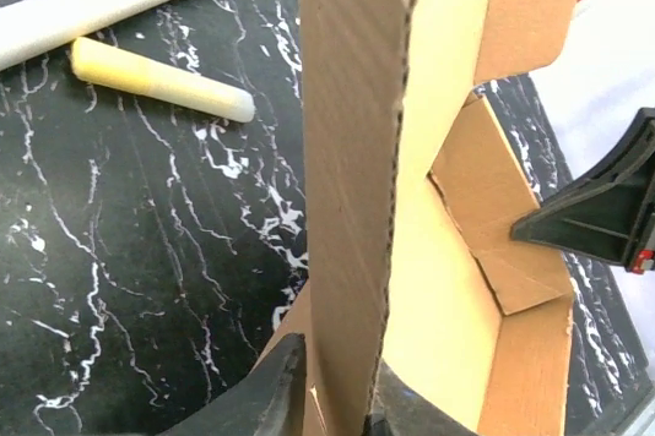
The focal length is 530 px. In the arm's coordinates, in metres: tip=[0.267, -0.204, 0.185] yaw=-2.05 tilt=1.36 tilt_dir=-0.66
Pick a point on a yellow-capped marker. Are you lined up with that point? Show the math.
Yellow-capped marker: at (108, 66)
Where the gripper would land if lowered straight down: (123, 424)
Offset right in the picture ≈ -0.048 m
Offset up in the picture ≈ 0.195 m
Picture right, in the arm's axes = (cos(yaw), sin(yaw)) = (cos(-2.05), sin(-2.05)) = (-0.461, -0.887)
Picture up, in the arm's axes = (-sin(yaw), cos(yaw)) = (0.887, -0.461)
Move = offset right × picture right + offset up × picture up = -0.048 × (-0.461, -0.887) + 0.195 × (0.887, -0.461) = (0.195, -0.047) m
Goal = tip + move = (0.267, -0.204) + (0.195, -0.047) = (0.462, -0.251) m
Distance to move = √(0.195² + (-0.047)²) = 0.201 m
Lined up (within 0.02 m)? 0.201 ≥ 0.02, so no
